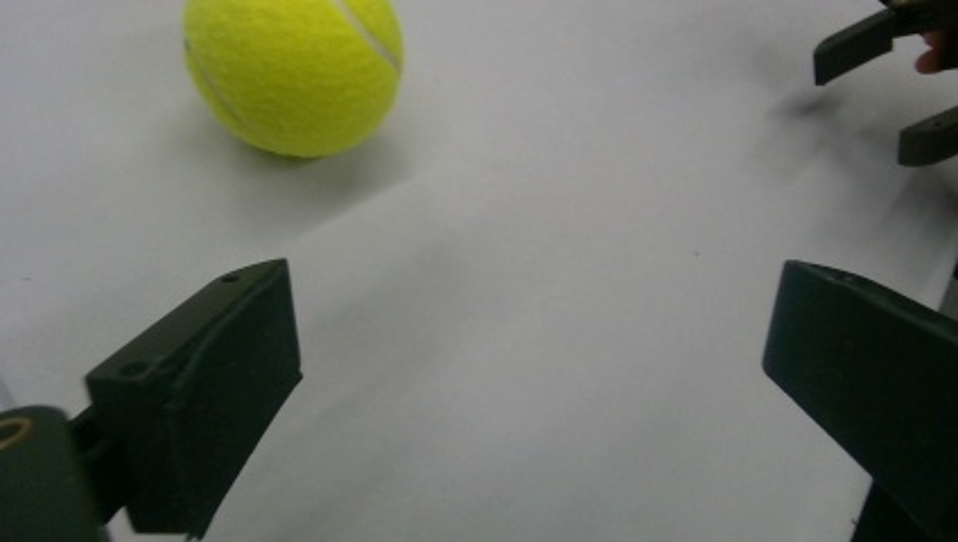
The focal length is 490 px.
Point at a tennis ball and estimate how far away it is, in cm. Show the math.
Position in the image: (294, 62)
Endpoints: (193, 79), (398, 79)
Apparent span = 398 - 193 = 205 px
True span ≈ 6.0 cm
Distance from the camera = focal length × true span / apparent span = 490 × 6.0 / 205 = 14.3 cm
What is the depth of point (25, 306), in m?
0.137
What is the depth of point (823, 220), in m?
0.263
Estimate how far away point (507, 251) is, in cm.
19.2
